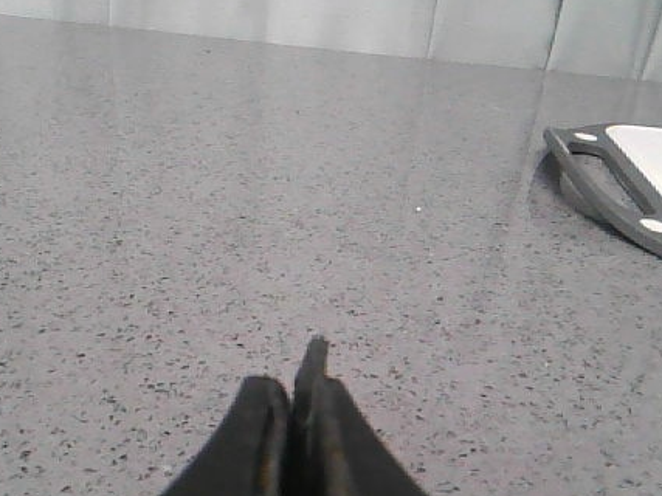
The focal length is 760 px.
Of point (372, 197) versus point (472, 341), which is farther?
point (372, 197)

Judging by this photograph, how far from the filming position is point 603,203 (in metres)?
0.406

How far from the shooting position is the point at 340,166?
455 mm

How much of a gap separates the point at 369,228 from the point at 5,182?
0.613ft

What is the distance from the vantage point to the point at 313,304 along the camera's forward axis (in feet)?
0.990

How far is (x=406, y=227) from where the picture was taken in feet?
1.250

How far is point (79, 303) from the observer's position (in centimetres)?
28.6

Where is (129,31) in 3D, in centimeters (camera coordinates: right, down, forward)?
(-19.9, -21.4, 75.0)

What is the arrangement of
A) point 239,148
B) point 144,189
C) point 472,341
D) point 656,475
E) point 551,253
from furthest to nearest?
1. point 239,148
2. point 144,189
3. point 551,253
4. point 472,341
5. point 656,475

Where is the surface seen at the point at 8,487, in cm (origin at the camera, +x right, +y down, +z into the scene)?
(-8.6, 6.4, 19.9)

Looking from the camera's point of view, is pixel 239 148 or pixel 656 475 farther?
pixel 239 148

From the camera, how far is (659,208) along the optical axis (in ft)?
1.389

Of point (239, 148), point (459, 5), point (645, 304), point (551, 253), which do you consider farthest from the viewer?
point (459, 5)

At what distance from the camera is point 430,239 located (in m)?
0.370

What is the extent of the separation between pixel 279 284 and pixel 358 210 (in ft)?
0.312

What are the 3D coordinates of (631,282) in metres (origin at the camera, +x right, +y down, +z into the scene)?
(0.135, 0.016, 0.350)

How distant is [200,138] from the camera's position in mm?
478

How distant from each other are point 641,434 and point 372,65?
0.525 meters

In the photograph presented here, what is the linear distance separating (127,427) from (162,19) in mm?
603

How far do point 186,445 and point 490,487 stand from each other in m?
0.088

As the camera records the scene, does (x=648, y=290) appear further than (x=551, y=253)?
No

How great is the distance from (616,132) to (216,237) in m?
0.340

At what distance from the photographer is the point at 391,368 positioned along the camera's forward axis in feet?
0.877
